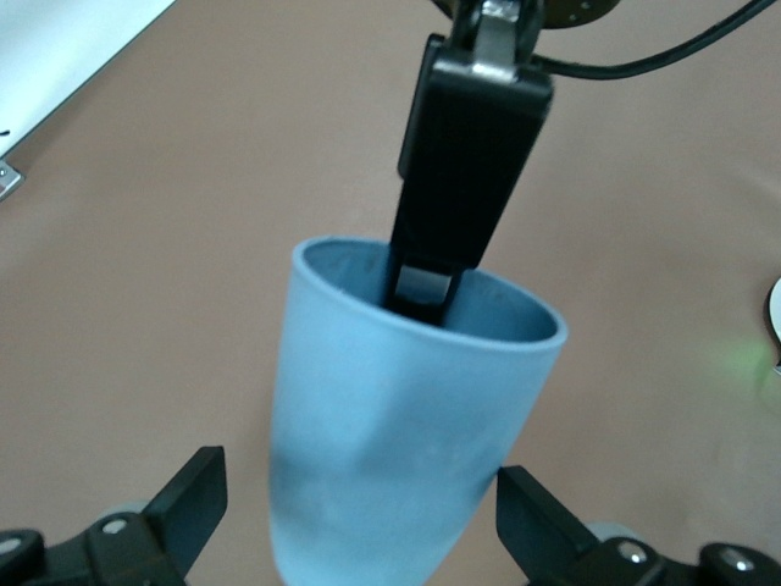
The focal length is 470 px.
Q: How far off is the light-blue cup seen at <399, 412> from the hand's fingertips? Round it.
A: About 5cm
